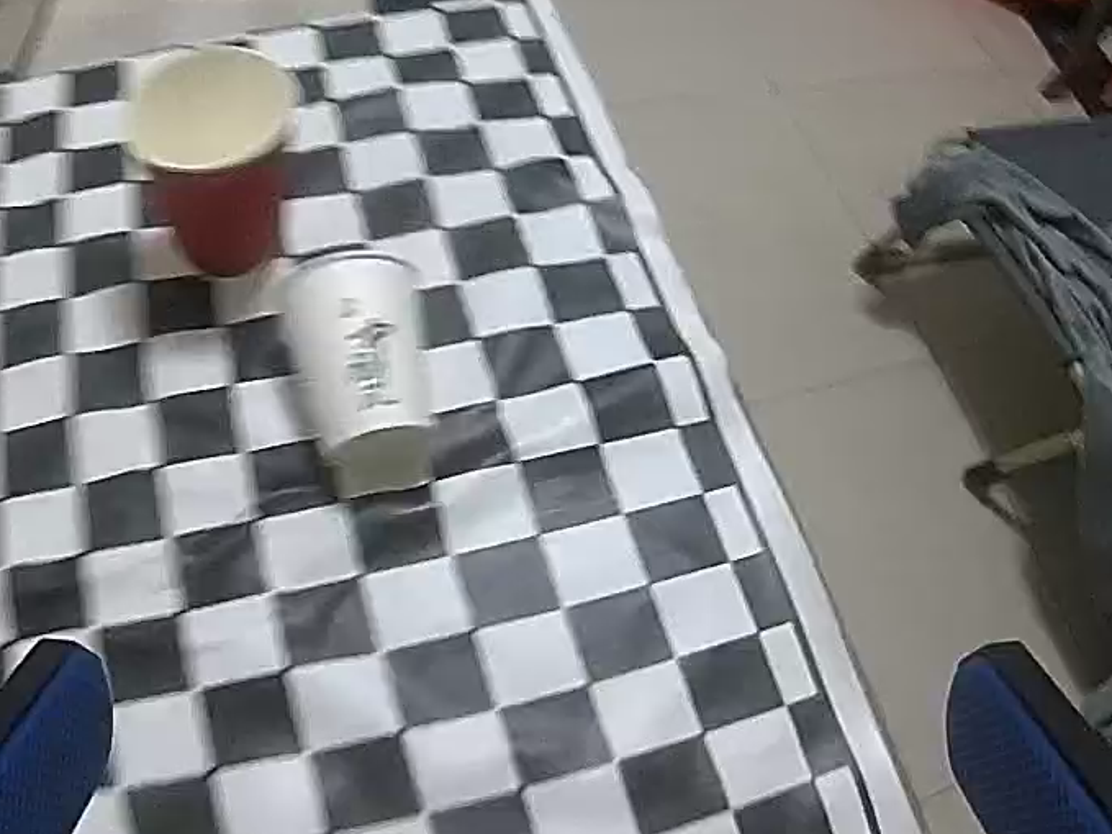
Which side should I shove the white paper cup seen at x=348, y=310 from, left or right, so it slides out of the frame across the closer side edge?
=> right
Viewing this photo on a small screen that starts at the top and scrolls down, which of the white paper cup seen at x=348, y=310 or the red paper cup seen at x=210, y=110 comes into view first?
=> the red paper cup
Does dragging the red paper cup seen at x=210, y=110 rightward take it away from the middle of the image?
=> no
